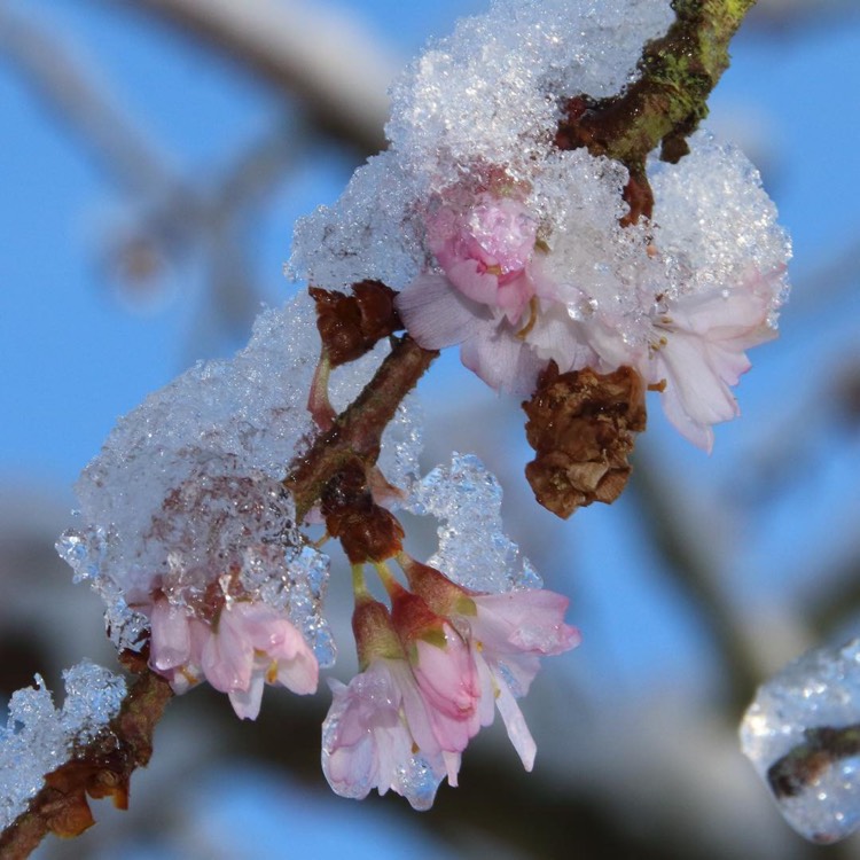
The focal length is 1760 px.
the pink blossom at 501,642 z-depth (cm)	16
depth of the spot at pixel 450,491 (cm)	17
distance from camera to the spot at pixel 570,456 (cm)	15
the spot at pixel 572,187 depth estimate (cm)	15
the spot at pixel 524,119 depth (cm)	16
the pink blossom at 501,642 to the spot at pixel 570,456 straight line (cm)	2
